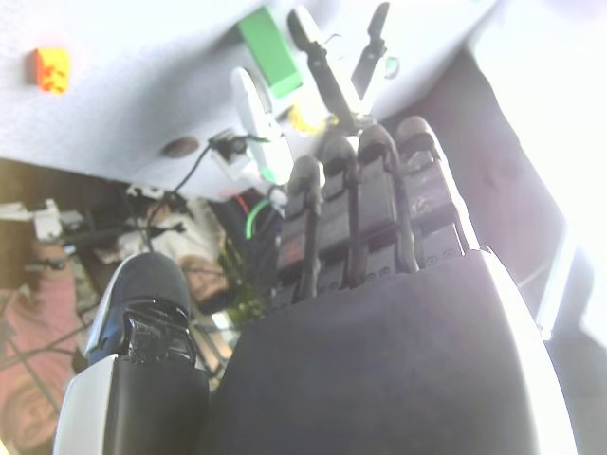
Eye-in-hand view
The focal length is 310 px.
range to the spot at (250, 25): 27.1 cm.
the spot at (281, 75) distance from viewpoint: 27.1 cm.
